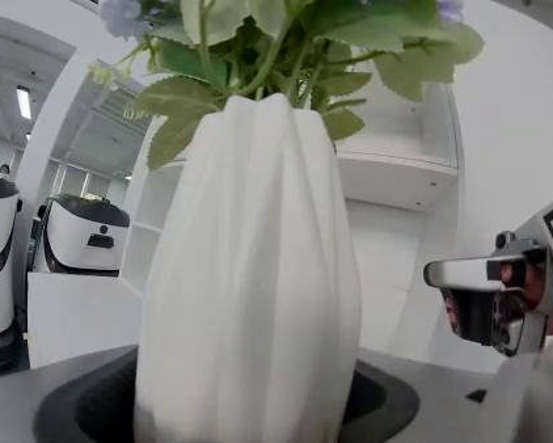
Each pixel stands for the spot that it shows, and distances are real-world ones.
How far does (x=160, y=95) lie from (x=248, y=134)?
8.8 centimetres

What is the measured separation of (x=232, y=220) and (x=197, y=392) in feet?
0.20

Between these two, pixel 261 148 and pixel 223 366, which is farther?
pixel 261 148

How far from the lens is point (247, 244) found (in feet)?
0.20

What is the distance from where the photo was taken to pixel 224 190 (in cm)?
6.5

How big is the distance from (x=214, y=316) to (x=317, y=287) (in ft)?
0.11

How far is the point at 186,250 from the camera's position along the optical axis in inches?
2.33

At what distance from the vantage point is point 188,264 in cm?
5.8

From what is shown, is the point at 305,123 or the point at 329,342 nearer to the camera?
the point at 329,342

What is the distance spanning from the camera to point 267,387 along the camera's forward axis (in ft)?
0.17

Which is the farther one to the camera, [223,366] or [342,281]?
[342,281]

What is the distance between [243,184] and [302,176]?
0.070 feet

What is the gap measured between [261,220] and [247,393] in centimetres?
5.7

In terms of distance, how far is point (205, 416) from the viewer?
46 mm

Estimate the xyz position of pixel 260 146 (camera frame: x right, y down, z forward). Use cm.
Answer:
(-0.5, -2.9, 7.4)

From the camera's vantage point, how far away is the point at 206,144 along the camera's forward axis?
77 mm

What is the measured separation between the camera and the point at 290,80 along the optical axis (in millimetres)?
115

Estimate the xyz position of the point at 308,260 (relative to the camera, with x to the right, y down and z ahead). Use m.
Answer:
(0.011, 0.012, 0.064)

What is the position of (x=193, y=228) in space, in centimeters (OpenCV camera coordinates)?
(-2.7, 0.2, 6.1)

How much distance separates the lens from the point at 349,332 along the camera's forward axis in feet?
0.22

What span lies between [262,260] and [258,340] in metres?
0.03
